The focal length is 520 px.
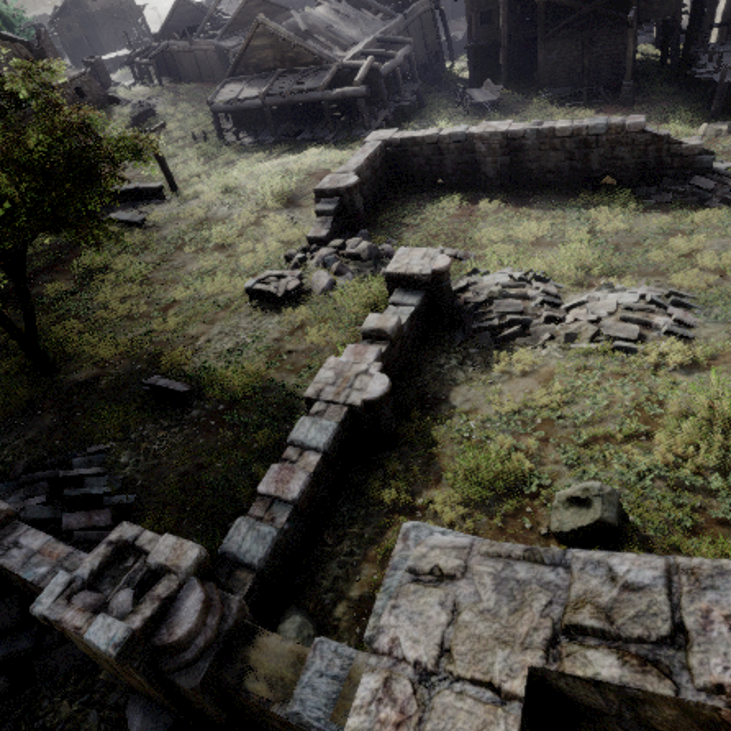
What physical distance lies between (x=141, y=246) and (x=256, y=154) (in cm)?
1222

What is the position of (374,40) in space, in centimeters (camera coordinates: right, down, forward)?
(57, -2069, 3127)

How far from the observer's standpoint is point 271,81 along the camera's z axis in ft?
99.5

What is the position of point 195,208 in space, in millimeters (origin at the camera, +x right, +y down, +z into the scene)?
(-7618, -7049, 22701)

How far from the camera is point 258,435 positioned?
12158mm

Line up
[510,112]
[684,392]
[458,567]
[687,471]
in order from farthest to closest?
1. [510,112]
2. [684,392]
3. [687,471]
4. [458,567]

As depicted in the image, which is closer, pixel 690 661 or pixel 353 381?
pixel 690 661

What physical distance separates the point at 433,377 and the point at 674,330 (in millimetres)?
5456

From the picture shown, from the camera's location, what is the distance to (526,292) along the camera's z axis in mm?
14403

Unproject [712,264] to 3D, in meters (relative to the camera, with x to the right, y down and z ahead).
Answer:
(9.16, -2.71, 13.87)

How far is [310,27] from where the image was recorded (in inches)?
1200

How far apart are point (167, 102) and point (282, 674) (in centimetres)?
4460

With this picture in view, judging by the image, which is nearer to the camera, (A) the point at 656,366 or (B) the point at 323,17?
(A) the point at 656,366

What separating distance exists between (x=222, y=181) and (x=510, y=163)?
1314 cm

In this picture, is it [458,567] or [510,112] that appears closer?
[458,567]

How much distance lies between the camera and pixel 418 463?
35.1 ft

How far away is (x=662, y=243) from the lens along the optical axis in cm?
1592

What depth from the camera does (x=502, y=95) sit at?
105ft

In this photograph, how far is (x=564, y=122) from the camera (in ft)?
63.0

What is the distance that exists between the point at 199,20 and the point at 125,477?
186 feet

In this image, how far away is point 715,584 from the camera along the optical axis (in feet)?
8.00

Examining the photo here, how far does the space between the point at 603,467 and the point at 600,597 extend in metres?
7.52

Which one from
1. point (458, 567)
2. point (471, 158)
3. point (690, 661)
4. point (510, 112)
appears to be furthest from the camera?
point (510, 112)
